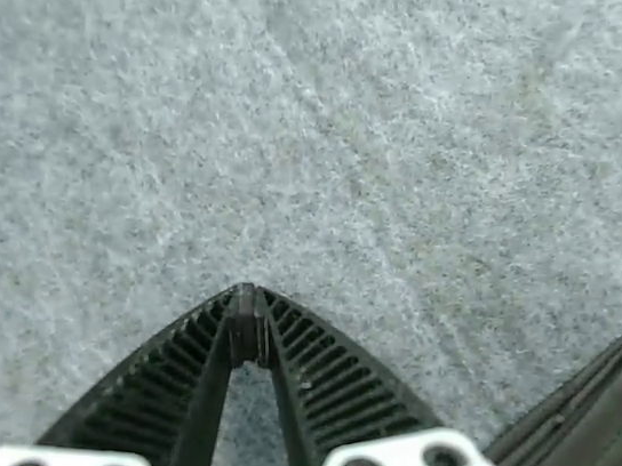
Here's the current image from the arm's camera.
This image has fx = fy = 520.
Query: how much further is the spot at x=441, y=86 than the spot at x=374, y=367 from the cam
In centimeters, please.
Result: around 4.9 cm
Query: Say the depth of the spot at x=528, y=427. In centimeters, please.
Result: around 14.4 cm
Query: What distance is the dark shirt at x=599, y=431 from the camera at? In centimeters, please.
Result: around 14.7 cm
Query: How far is the spot at x=326, y=17 from where the picture was taken? In centimeters, please.
Result: around 14.2 cm
